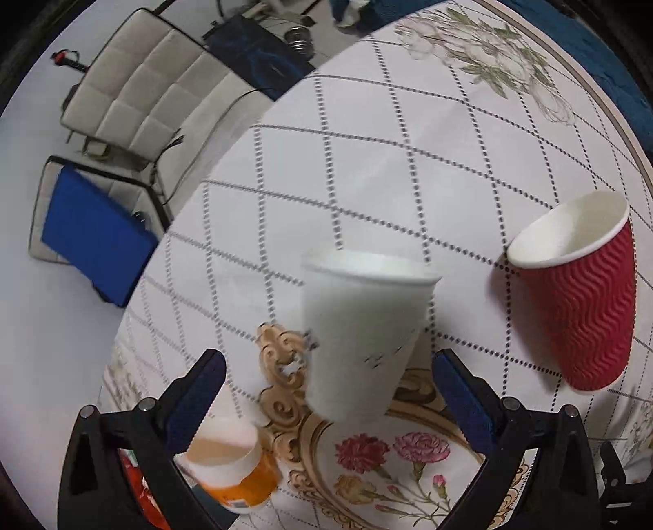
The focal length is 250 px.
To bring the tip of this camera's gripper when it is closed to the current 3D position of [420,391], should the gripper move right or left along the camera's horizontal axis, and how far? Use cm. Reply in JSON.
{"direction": "right", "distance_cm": 6.6}

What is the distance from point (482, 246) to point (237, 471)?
0.24 metres

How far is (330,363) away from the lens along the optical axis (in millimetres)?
110

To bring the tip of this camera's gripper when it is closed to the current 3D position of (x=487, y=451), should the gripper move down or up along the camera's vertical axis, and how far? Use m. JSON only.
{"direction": "down", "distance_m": 0.021}

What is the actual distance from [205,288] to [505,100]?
0.985 ft

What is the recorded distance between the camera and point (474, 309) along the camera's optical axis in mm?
144

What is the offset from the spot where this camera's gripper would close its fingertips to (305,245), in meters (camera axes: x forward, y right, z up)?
(0.043, -0.016, 0.056)

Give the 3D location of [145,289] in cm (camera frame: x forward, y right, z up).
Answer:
(22.9, -20.8, -1.5)

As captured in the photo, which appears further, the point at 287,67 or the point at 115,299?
the point at 287,67

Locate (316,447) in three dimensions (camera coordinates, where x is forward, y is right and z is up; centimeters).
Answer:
(18.2, -1.1, -15.0)

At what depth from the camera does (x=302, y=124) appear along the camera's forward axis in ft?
0.56

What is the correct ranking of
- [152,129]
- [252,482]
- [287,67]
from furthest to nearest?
[287,67]
[152,129]
[252,482]

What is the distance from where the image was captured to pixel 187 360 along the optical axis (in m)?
0.22

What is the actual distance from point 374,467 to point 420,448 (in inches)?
1.75

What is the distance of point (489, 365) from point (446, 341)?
0.134 ft

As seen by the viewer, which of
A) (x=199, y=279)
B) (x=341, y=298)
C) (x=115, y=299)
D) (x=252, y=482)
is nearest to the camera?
(x=341, y=298)

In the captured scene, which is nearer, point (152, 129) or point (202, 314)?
point (202, 314)

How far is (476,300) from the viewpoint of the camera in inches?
5.65

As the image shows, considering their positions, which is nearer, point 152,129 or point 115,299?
point 152,129

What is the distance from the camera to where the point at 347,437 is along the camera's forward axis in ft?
0.57

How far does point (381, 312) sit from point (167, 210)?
2.489 ft

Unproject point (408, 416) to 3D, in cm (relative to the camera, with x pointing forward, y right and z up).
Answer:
(15.8, 6.0, -10.4)

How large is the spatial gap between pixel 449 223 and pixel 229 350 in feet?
0.65

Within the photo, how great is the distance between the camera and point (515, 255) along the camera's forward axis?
4.23 inches

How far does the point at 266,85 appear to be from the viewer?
81.3 centimetres

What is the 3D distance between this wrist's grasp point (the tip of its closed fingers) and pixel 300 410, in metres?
0.09

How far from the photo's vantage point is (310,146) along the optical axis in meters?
0.17
